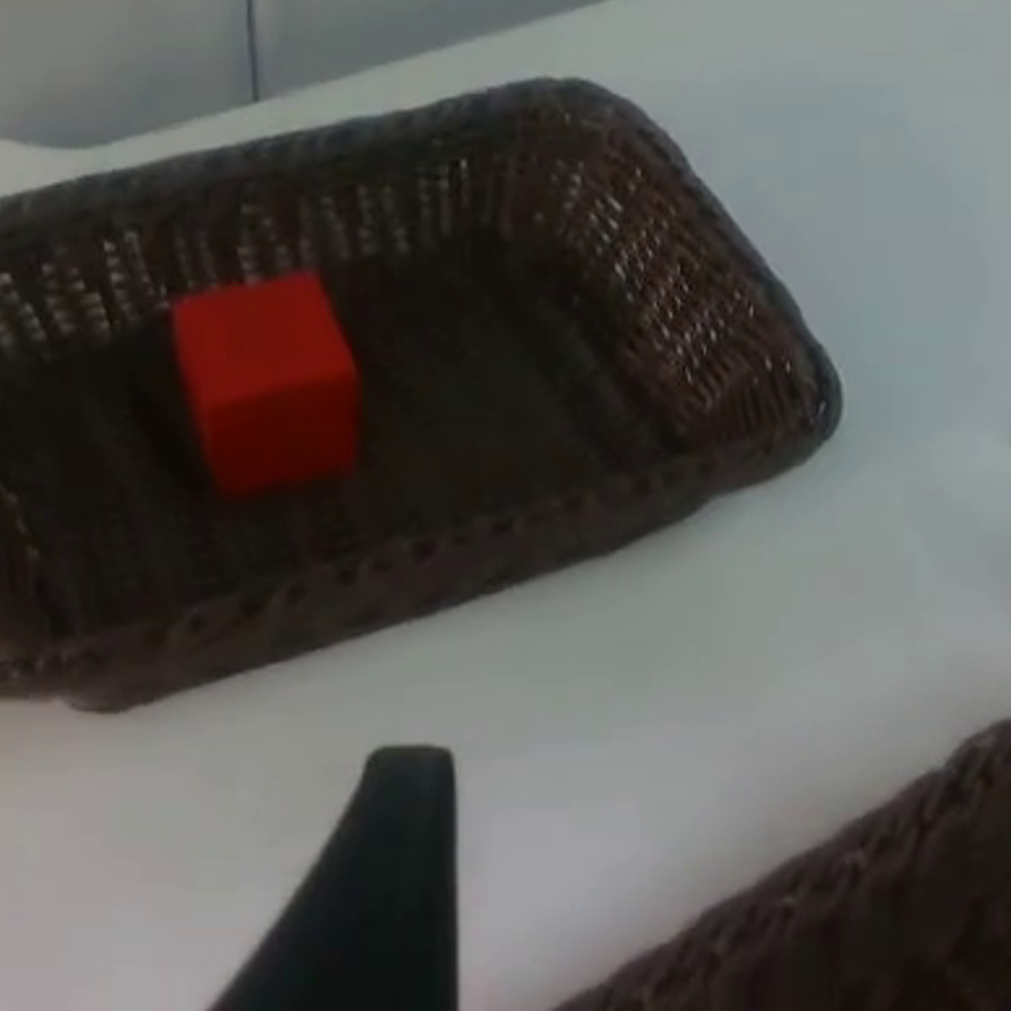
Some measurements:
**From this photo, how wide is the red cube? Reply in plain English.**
Width-wise, the red cube comes in at 5.1 centimeters.

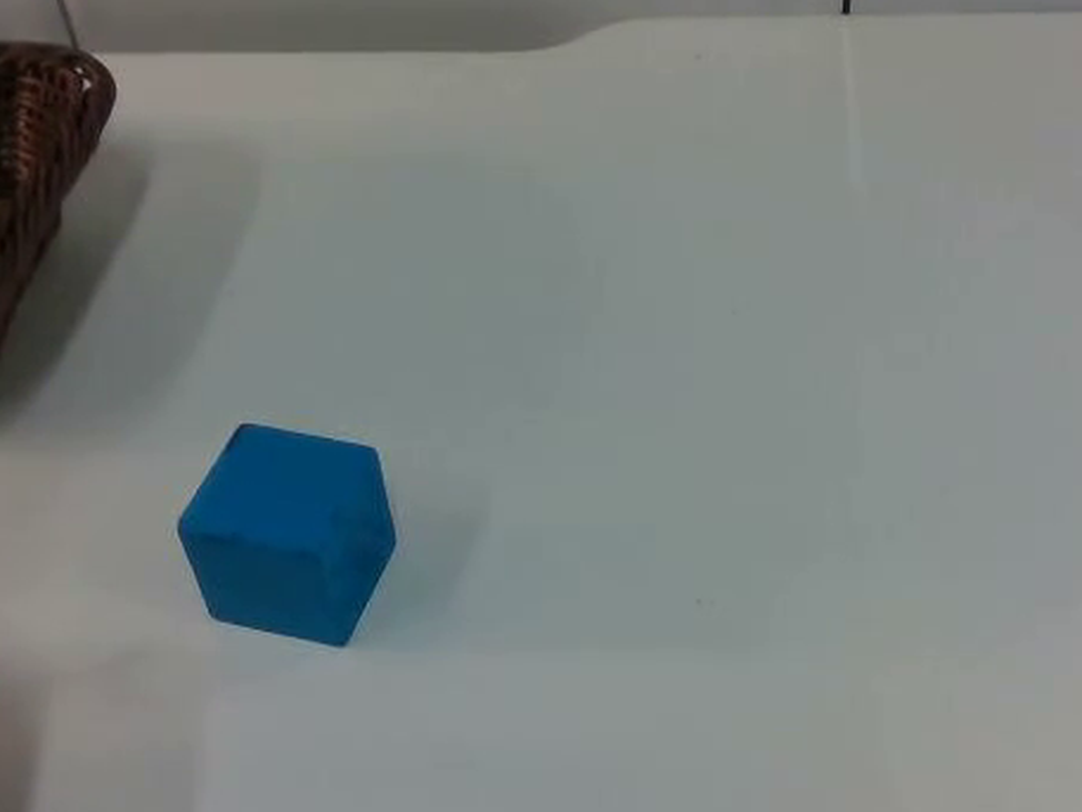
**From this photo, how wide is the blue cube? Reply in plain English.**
Width-wise, the blue cube comes in at 7.1 centimeters.

